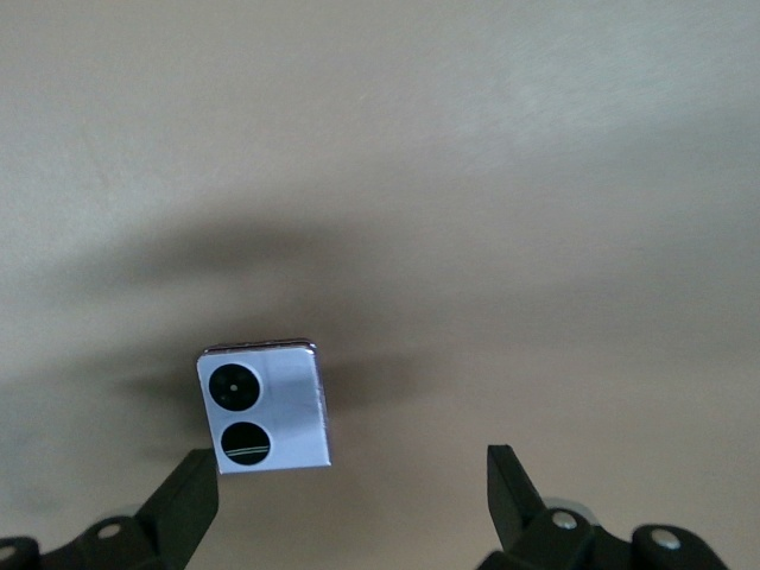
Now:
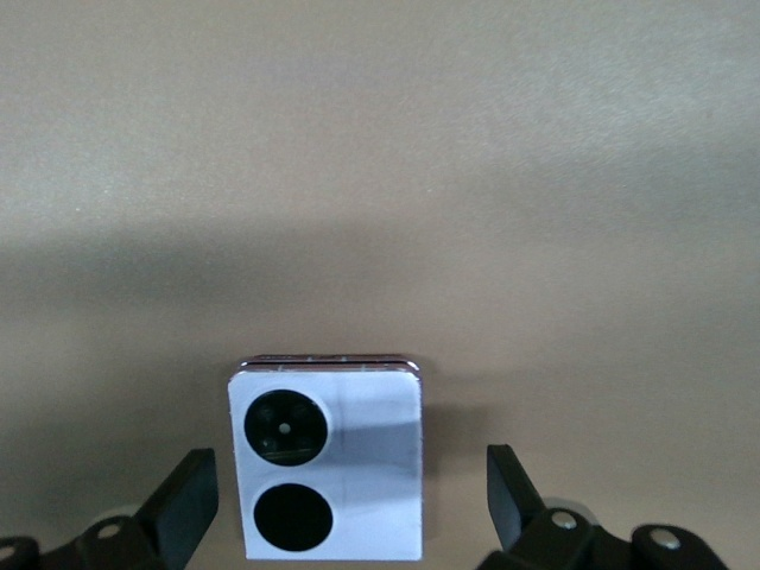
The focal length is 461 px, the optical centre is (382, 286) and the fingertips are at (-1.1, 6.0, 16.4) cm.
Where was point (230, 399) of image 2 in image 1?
[199, 372]
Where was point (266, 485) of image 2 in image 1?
[227, 424]
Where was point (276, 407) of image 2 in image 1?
[227, 375]
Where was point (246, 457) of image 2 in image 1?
[212, 407]
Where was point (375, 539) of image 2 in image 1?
[299, 453]
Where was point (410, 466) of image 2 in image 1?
[313, 406]
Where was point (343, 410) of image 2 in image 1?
[268, 374]
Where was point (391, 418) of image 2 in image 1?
[297, 377]
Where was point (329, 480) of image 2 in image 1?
[265, 418]
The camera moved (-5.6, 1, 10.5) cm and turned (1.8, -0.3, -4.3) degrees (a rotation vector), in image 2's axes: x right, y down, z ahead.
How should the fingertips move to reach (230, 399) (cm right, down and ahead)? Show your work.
In image 1: (199, 372)
Lens distortion: small
Without the rotation = (199, 372) rotated by (-1.8, 0.3, 4.3) degrees = (194, 373)
Disparity in x = 194 - 230 = -36 px
Pixels from centre = 194 - 382 = -188 px
Depth = (focal length × move right - pixels from centre × move ahead) / disparity = (461 × (-5.6) - (-188) × 10.5) / (-36) = (-2581.6 - (-1974)) / (-36) = -607.6 / (-36) = 16.9 cm
Right of the camera = (x - centre x) × depth / focal length = (230 - 382) × 16.9 / 461 = -5.6 cm
Down from the camera = (y - centre y) × depth / focal length = (399 - 286) × 16.9 / 461 = 4.1 cm
From the fingertips = (right, down, depth) - fingertips = (-5.6, 4.1, 16.9) - (-1.1, 6.0, 16.4) = (-4.5, -1.9, 0.5) cm
Between the fingers? no
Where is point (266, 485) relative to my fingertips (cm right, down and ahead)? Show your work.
In image 1: (227, 424)
Lens distortion: small
Without the rotation = (227, 424) rotated by (-1.8, 0.3, 4.3) degrees = (218, 428)
Disparity in y = 428 - 485 = -57 px
Pixels from centre = 428 - 286 = 142 px
Depth = (focal length × move down - pixels from centre × move ahead) / disparity = (461 × 1 - 142 × 10.5) / (-57) = (461 - 1491) / (-57) = -1030 / (-57) = 18.1 cm
Right of the camera = (x - centre x) × depth / focal length = (266 - 382) × 18.1 / 461 = -4.6 cm
Down from the camera = (y - centre y) × depth / focal length = (485 - 286) × 18.1 / 461 = 7.8 cm
From the fingertips = (right, down, depth) - fingertips = (-4.6, 7.8, 18.1) - (-1.1, 6.0, 16.4) = (-3.5, 1.8, 1.7) cm
Between the fingers? no
